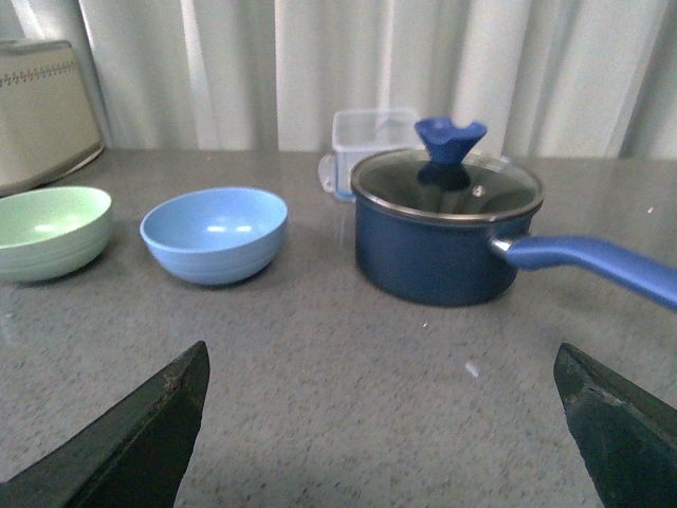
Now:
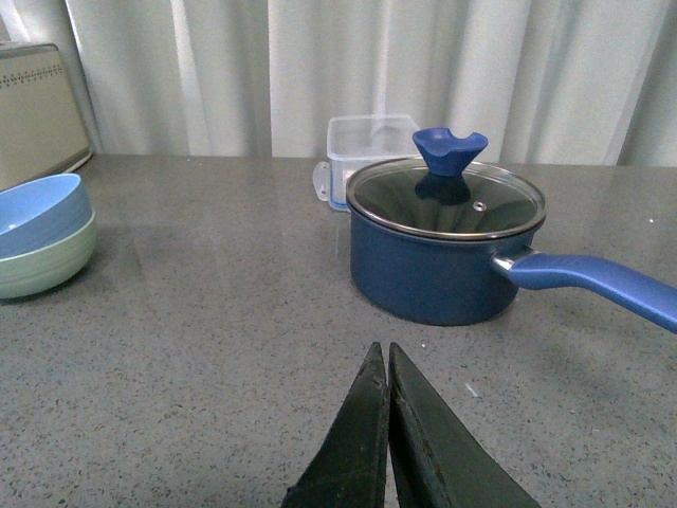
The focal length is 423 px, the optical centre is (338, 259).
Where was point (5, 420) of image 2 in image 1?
[31, 391]
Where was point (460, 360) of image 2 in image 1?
[460, 338]
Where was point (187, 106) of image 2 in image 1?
[196, 101]
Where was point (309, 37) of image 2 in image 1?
[315, 33]
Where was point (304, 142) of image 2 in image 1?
[309, 135]
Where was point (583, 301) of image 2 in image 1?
[580, 285]
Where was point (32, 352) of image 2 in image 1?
[53, 331]
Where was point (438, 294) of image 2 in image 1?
[439, 276]
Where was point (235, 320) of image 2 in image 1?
[244, 302]
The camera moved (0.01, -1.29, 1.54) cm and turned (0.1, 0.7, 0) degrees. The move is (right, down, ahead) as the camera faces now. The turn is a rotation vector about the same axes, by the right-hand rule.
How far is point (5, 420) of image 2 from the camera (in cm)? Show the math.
In image 1: (31, 391)
Lens distortion: small
Corrected for the turn = (31, 391) rotated by (-0.1, -0.7, 0) degrees = (23, 393)
Parallax in y = 393 − 420 = -27 px
Pixels from centre = 393 − 259 = 134 px
Depth = (focal length × move down − pixels from centre × move ahead) ÷ parallax = (423 × (-1.29) − 134 × 1.54) ÷ (-27) = (-545.67 − 206.36) ÷ (-27) = -752.03 ÷ (-27) = 27.9 cm
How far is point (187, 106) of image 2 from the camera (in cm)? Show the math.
In image 1: (196, 101)
Lens distortion: small
Corrected for the turn = (196, 101) rotated by (-0.1, -0.7, 0) degrees = (190, 101)
Parallax in y = 101 − 106 = -5 px, too small to triangulate
Depth by eye ≈ 70.0 cm
